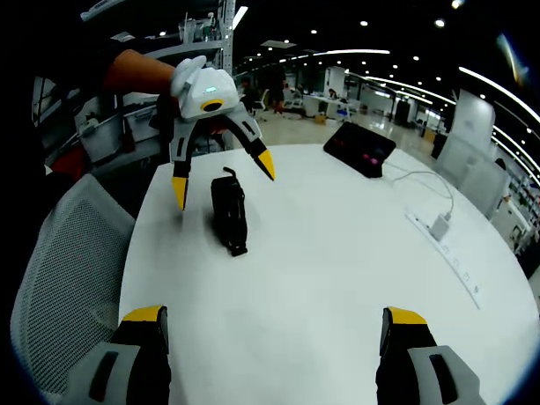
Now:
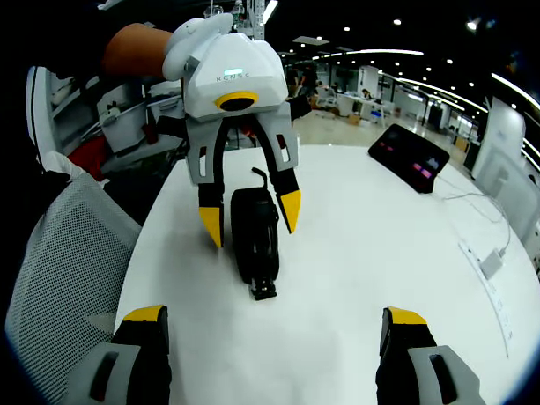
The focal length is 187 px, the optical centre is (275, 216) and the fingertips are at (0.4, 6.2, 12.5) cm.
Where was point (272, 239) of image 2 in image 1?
[241, 209]
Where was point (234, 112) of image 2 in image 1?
[210, 112]
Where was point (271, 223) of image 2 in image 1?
[240, 198]
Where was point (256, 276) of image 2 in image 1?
[232, 237]
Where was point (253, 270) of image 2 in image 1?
[228, 233]
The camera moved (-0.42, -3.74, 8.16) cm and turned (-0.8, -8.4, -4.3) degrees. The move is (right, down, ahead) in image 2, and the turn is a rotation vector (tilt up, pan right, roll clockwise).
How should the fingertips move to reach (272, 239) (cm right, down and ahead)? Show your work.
Match in image 1: (241, 209)
Lens distortion: small
Corrected for the turn = (241, 209) rotated by (0.8, 8.4, 4.3) degrees = (269, 205)
Disparity in y = 205 - 239 = -34 px
Pixels from centre = 205 - 216 = -11 px
Depth = (focal length * move down - pixels from centre * move ahead) / disparity = (187 * (-3.74) - (-11) * 8.16) / (-34) = (-699.38 - (-89.76)) / (-34) = -609.62 / (-34) = 17.9 cm
Right of the camera = (x - centre x) * depth / focal length = (272 - 275) * 17.9 / 187 = -0.3 cm
Down from the camera = (y - centre y) * depth / focal length = (239 - 216) * 17.9 / 187 = 2.2 cm
From the fingertips = (right, down, depth) - fingertips = (-0.3, 2.2, 17.9) - (0.4, 6.2, 12.5) = (-0.7, -4.0, 5.4) cm
Between the fingers? no
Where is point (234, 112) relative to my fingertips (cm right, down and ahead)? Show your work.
Match in image 1: (210, 112)
Lens distortion: too large to triangulate
Depth: about 13.6 cm
Right of the camera: about -3.4 cm
Down from the camera: about -8.7 cm
From the fingertips = (right, down, depth) - fingertips = (-3.4, -8.7, 13.6) - (0.4, 6.2, 12.5) = (-3.8, -14.9, 1.1) cm
Between the fingers? no
